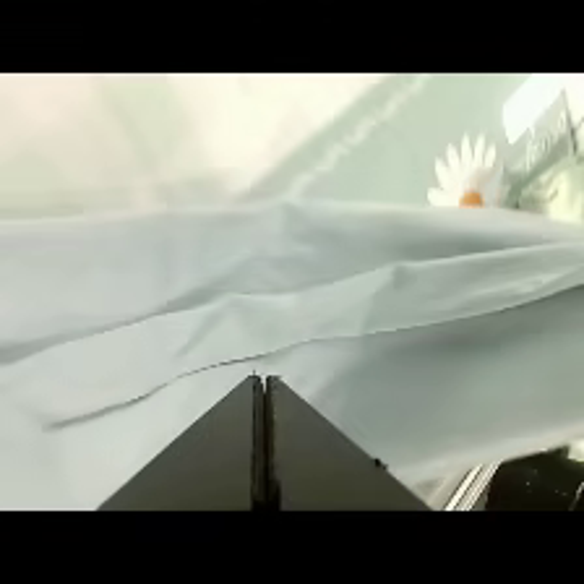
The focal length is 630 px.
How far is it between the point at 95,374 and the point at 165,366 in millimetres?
40

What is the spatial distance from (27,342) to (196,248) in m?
0.10

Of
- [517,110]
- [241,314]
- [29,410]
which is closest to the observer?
[29,410]

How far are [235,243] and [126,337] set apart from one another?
8.2cm

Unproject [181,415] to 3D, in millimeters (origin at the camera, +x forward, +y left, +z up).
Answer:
(350, 51, -64)

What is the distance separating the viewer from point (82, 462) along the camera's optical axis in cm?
31.5

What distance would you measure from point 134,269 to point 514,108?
377 millimetres

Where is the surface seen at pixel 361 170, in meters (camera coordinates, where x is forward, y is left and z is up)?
(0.415, -0.059, 0.087)

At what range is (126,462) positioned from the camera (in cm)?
33.2

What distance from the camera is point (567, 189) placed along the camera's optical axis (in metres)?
0.55

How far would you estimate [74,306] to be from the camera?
0.30 metres

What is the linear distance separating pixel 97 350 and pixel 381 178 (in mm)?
228

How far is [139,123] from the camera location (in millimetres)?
307

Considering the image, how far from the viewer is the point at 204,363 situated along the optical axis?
1.167ft

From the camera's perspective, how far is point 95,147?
0.29m

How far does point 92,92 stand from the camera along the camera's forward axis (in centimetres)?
29.0

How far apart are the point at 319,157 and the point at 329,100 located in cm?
3.6

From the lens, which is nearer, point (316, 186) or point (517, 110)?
point (316, 186)

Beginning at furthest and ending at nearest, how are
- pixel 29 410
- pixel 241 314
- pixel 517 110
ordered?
pixel 517 110, pixel 241 314, pixel 29 410

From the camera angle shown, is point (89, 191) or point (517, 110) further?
point (517, 110)

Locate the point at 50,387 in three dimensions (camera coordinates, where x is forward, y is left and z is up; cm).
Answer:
(29.9, 10.6, -4.1)

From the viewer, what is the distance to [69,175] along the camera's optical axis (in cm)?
28.9

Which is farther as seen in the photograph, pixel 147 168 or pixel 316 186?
pixel 316 186
